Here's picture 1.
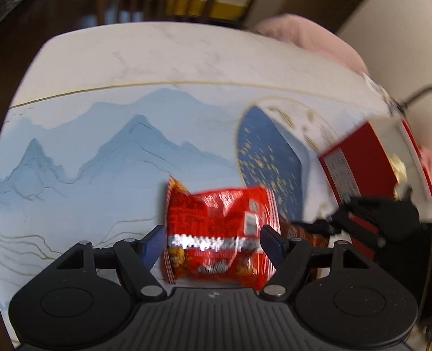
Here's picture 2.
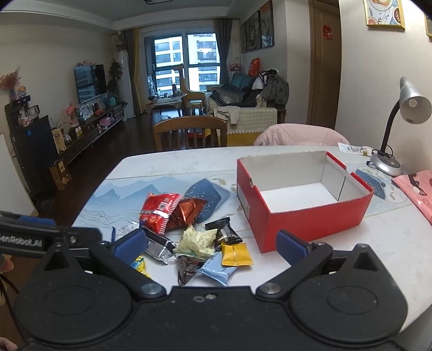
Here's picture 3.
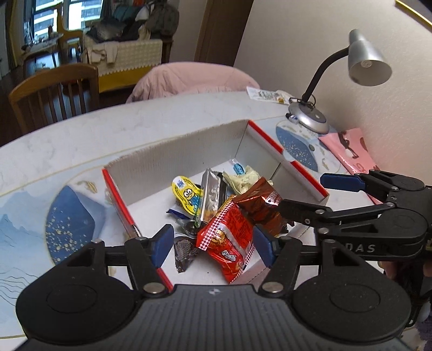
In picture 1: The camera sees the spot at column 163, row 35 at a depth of 11.9 inches.
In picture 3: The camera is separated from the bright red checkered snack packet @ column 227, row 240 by 10.2 inches.
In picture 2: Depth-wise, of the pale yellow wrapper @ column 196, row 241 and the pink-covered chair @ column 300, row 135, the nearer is the pale yellow wrapper.
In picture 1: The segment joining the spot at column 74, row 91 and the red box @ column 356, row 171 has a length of 15.5 inches.
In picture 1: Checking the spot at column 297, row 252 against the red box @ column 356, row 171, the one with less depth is the spot at column 297, row 252.
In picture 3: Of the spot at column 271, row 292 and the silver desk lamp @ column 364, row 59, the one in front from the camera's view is the spot at column 271, row 292.
